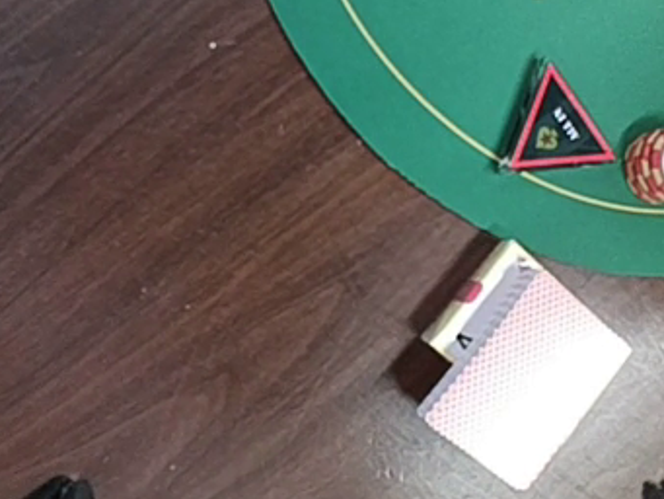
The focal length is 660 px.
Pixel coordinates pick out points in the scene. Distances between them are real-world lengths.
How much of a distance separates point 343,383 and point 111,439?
12.3cm

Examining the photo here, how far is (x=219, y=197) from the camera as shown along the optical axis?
0.32 meters

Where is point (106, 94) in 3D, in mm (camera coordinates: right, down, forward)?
(-117, -78, 318)

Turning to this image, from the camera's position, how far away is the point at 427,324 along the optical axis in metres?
0.33

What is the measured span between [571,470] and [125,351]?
245 mm

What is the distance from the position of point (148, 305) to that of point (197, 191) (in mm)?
62

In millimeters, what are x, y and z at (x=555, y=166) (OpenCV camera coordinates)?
(117, -42, 328)

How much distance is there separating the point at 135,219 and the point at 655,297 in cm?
28.3

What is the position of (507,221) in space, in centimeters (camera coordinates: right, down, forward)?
(9.0, -1.4, 32.9)

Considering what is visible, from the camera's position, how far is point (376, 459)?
326 mm

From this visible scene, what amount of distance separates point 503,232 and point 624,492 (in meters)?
0.17

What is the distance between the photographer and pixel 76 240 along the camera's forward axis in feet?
1.04

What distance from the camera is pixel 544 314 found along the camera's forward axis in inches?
11.62

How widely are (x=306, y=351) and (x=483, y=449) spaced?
98 mm

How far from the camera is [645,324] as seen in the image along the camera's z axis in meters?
0.34

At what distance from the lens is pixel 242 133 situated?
322 mm

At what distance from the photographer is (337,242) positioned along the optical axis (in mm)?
325

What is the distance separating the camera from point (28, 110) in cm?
31.4
